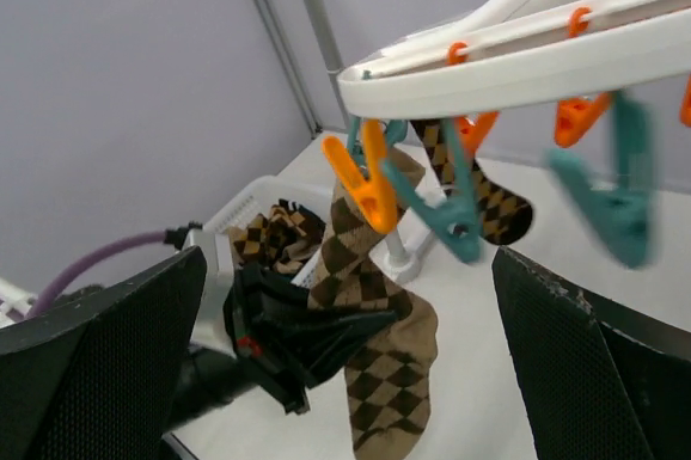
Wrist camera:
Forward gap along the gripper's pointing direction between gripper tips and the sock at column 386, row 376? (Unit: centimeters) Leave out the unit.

5.0

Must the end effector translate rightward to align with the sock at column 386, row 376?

Yes

